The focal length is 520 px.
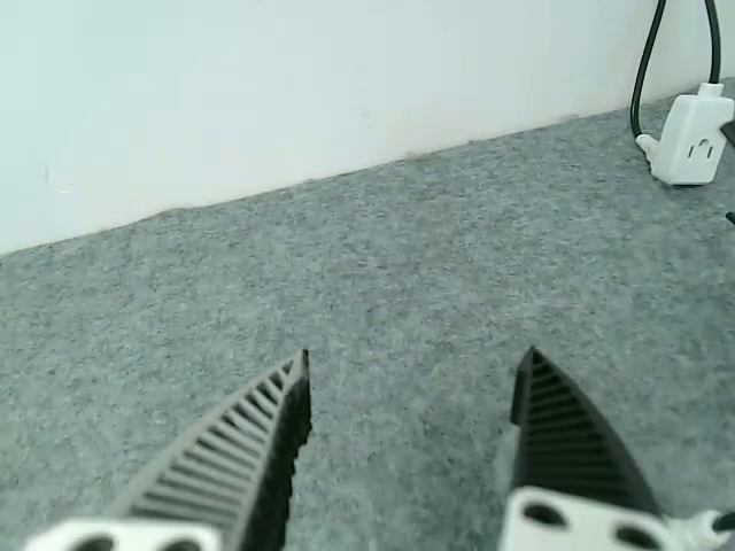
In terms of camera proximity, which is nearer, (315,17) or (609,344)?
(609,344)

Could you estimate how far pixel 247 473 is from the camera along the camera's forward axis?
8.5 cm

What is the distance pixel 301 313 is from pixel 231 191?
0.140m

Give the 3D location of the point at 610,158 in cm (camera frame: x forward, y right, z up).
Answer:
(35.7, 16.8, 8.1)

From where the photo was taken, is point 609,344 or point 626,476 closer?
point 626,476

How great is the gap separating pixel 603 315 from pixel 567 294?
21 mm

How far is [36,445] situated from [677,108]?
1.330ft

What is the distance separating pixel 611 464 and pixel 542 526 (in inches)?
0.75

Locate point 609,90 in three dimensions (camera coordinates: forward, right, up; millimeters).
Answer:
(388, 182, 139)

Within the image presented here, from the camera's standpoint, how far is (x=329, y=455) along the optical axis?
0.239m

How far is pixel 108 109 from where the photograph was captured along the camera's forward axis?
0.335 meters

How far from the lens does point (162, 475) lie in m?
0.084

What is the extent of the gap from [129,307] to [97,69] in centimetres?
14.7

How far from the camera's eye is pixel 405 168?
0.387 m

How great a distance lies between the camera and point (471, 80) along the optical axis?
0.365 meters

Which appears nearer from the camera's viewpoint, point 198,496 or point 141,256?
point 198,496

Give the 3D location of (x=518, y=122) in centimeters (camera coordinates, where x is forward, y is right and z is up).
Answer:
(39.4, 11.6, 11.7)

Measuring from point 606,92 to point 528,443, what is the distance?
37.1 cm

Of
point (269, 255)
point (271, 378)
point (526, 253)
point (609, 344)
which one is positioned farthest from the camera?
point (269, 255)

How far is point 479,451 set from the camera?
0.229m

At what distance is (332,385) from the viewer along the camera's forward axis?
265 millimetres

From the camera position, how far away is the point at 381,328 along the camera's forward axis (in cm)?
28.6

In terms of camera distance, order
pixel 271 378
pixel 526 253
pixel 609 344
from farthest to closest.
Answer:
pixel 526 253
pixel 609 344
pixel 271 378
